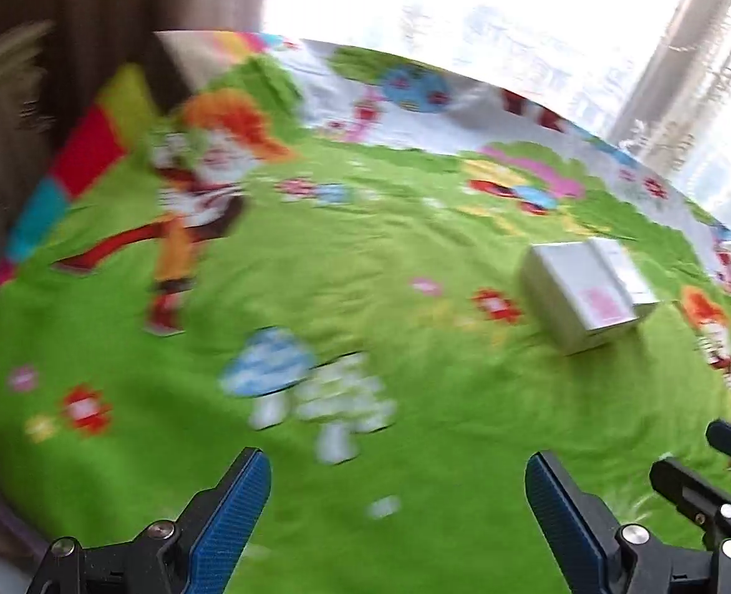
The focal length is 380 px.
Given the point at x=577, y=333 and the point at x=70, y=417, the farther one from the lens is the point at x=577, y=333.
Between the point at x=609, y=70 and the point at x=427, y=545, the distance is 668mm.
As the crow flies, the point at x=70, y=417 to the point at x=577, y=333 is 340mm.
